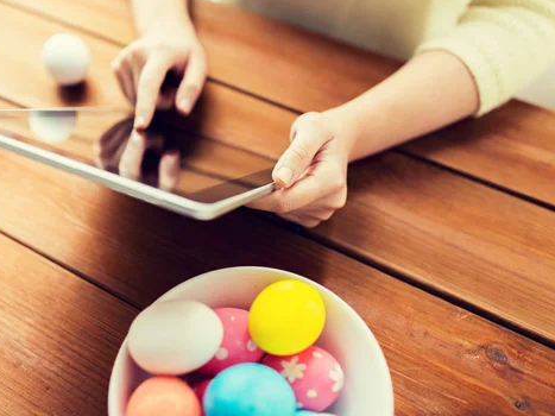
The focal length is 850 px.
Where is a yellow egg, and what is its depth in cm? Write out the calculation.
Position in the image: (287, 317)
Endpoints: (256, 342), (317, 292)
Span in the image = √((317 − 256)² + (342 − 292)²) = 79 px
Physical span ≈ 4.6 cm
Depth = focal length × physical span ÷ span in the image = 850 × 4.6 ÷ 79 = 49.5 cm
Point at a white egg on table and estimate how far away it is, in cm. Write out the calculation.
Position in the image: (175, 336)
Endpoints: (128, 347), (222, 327)
Span in the image = √((222 − 128)² + (347 − 327)²) = 96 px
Physical span ≈ 5.4 cm
Depth = focal length × physical span ÷ span in the image = 850 × 5.4 ÷ 96 = 47.8 cm
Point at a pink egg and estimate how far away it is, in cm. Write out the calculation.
Position in the image: (310, 377)
Endpoints: (266, 355), (338, 395)
Span in the image = √((338 − 266)² + (395 − 355)²) = 82 px
Physical span ≈ 4.7 cm
Depth = focal length × physical span ÷ span in the image = 850 × 4.7 ÷ 82 = 48.7 cm
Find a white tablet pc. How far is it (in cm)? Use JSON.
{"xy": [127, 155], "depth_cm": 54.9}
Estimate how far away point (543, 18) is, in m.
0.64
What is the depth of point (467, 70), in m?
0.64
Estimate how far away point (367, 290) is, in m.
0.57
